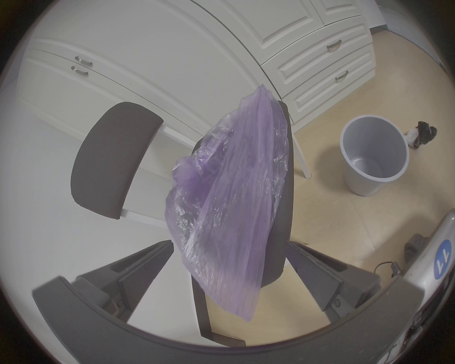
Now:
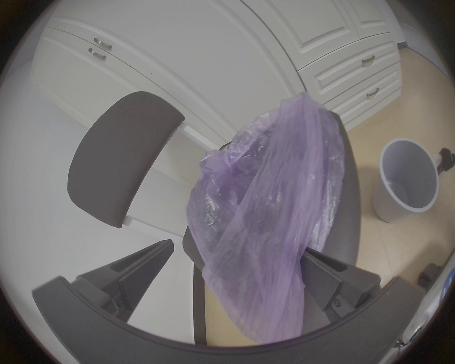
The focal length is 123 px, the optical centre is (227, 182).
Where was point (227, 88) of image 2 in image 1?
[197, 90]
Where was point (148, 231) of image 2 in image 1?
[143, 220]
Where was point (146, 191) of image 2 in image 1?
[137, 190]
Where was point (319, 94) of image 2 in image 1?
[284, 83]
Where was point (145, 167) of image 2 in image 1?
[134, 166]
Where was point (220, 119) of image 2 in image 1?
[195, 117]
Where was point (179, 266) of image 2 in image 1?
[176, 256]
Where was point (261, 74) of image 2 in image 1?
[226, 74]
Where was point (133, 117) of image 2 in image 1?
[119, 126]
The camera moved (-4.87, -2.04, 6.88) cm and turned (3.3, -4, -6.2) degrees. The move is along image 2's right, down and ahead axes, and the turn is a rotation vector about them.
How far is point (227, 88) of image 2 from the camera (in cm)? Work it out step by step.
Same point in image 1: (197, 90)
Lens distortion: too large to triangulate
Estimated depth: about 36.4 cm
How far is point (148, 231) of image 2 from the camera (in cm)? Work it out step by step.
Same point in image 1: (143, 220)
Lens distortion: too large to triangulate
Estimated depth: about 28.3 cm
